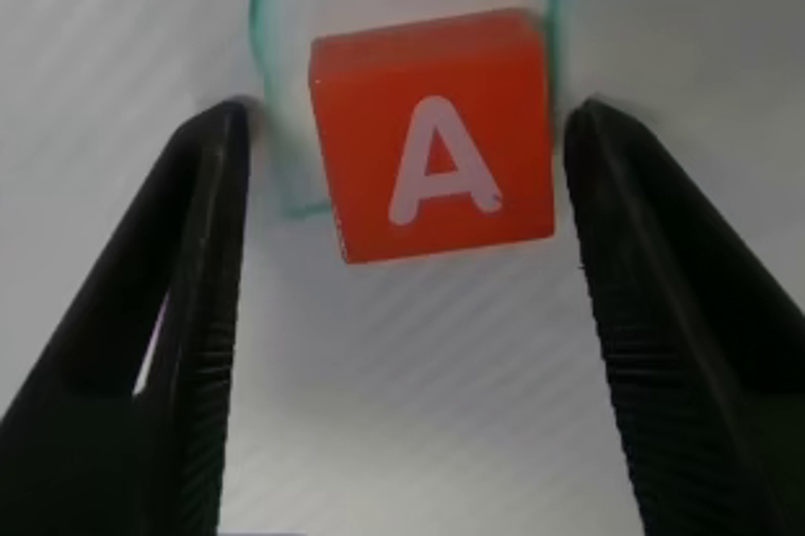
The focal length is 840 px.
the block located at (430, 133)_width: 2.9 cm
